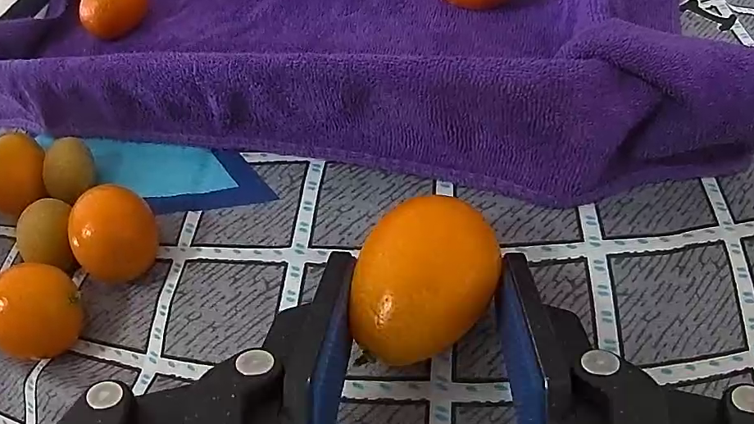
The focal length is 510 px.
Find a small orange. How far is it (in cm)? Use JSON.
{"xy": [428, 262], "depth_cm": 10.2}
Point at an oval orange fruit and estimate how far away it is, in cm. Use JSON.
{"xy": [114, 225], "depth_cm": 13.1}
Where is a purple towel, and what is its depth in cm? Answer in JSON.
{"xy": [296, 25], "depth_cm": 21.8}
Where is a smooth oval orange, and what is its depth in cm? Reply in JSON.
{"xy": [114, 3], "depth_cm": 21.9}
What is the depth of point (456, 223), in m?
0.109
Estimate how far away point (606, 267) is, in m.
0.130
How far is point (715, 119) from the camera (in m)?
0.123
